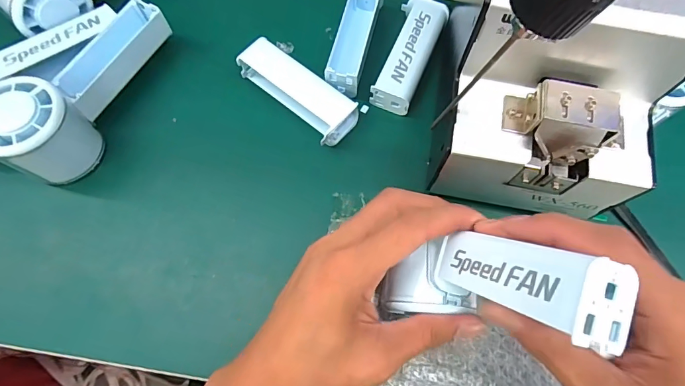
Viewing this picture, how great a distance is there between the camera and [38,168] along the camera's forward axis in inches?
11.73

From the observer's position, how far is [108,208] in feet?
1.056

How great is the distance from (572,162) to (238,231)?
23.1cm

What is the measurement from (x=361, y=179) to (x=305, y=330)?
0.141 metres

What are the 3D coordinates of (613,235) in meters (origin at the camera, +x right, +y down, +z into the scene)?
(0.118, 0.018, 0.173)

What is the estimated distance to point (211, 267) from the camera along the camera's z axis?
0.302m

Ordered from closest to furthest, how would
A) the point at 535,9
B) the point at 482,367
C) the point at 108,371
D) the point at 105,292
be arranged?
1. the point at 535,9
2. the point at 482,367
3. the point at 105,292
4. the point at 108,371

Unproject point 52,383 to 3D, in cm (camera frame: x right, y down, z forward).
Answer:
(-59.4, 38.9, 90.5)

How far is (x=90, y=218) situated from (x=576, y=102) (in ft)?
1.107

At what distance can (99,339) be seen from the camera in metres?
0.289

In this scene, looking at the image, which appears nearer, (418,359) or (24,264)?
(418,359)

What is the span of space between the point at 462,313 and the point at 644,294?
0.092m

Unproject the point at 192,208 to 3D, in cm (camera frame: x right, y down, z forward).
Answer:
(-11.2, 1.1, 32.1)

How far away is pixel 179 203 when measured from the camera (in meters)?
0.323

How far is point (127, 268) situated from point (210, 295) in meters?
0.064

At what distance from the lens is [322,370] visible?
21.3cm

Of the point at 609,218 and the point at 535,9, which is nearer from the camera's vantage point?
the point at 535,9

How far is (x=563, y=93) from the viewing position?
0.741 feet

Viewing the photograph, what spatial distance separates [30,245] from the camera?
31.2cm

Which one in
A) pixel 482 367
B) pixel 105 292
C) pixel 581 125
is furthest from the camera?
pixel 105 292

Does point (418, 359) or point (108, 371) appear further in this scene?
point (108, 371)

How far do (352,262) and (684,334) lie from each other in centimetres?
14.4

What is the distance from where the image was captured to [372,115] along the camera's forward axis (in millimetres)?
341
